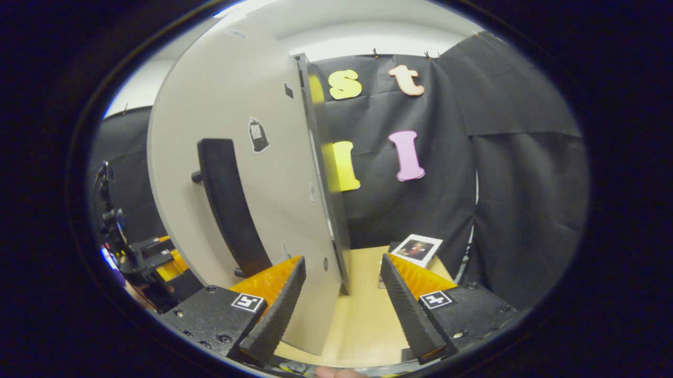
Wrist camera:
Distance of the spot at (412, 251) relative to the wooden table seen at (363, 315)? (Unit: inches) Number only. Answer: 12.9
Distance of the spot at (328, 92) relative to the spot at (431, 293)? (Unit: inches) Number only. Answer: 43.4
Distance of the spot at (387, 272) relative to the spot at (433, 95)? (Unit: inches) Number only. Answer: 44.8
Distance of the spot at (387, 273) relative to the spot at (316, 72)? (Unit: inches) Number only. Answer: 47.6
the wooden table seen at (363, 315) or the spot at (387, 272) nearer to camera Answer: spot at (387, 272)
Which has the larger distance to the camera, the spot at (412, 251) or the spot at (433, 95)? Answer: spot at (433, 95)
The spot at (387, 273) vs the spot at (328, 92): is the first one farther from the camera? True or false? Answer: False.
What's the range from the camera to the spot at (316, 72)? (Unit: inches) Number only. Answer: 32.3
